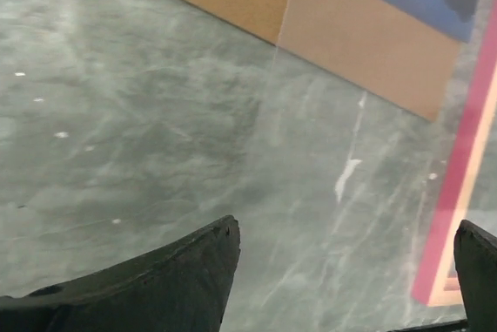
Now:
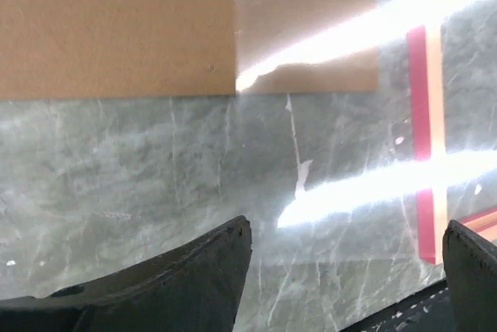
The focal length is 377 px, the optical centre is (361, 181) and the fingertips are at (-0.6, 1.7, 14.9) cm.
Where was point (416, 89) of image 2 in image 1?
[460, 137]
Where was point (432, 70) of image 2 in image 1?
[481, 127]
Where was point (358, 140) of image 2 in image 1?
[402, 160]
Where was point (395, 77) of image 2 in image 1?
[448, 120]
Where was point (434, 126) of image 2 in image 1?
[467, 177]
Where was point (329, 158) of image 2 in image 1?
[374, 165]
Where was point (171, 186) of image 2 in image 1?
[238, 128]
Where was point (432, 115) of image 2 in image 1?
[469, 166]
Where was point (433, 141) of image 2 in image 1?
[464, 187]
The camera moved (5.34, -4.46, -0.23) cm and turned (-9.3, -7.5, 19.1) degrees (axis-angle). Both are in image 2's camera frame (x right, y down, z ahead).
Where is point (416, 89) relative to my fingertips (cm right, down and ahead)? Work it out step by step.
Same point in image 1: (460, 137)
Lens distortion: small
Corrected for the turn = (460, 137) rotated by (9.3, 7.5, -19.1) degrees = (487, 29)
Parallax in x = 487 - 416 = 71 px
Pixels from centre = 487 - 361 = 126 px
Depth = (focal length · move right - pixels from centre · move ahead) / parallax = (377 · 5.34 - 126 · (-0.23)) / 71 = (2013.18 - (-28.98)) / 71 = 2042.16 / 71 = 28.8 cm
Right of the camera = (x - centre x) · depth / focal length = (416 - 361) · 28.8 / 377 = 4.2 cm
Down from the camera = (y - centre y) · depth / focal length = (89 - 181) · 28.8 / 377 = -7.0 cm
From the fingertips = (right, down, depth) - fingertips = (4.2, -7.0, 28.8) - (-0.6, 1.7, 14.9) = (4.8, -8.7, 13.9) cm
Between the fingers? no
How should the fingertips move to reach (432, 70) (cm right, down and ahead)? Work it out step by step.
Same point in image 1: (481, 127)
Lens distortion: small
Corrected for the turn = (481, 127) rotated by (9.3, 7.5, -19.1) degrees = (506, 10)
Parallax in x = 506 - 432 = 74 px
Pixels from centre = 506 - 361 = 145 px
Depth = (focal length · move right - pixels from centre · move ahead) / parallax = (377 · 5.34 - 145 · (-0.23)) / 74 = (2013.18 - (-33.35)) / 74 = 2046.53 / 74 = 27.7 cm
Right of the camera = (x - centre x) · depth / focal length = (432 - 361) · 27.7 / 377 = 5.2 cm
Down from the camera = (y - centre y) · depth / focal length = (70 - 181) · 27.7 / 377 = -8.2 cm
From the fingertips = (right, down, depth) - fingertips = (5.2, -8.2, 27.7) - (-0.6, 1.7, 14.9) = (5.8, -9.9, 12.8) cm
Between the fingers? no
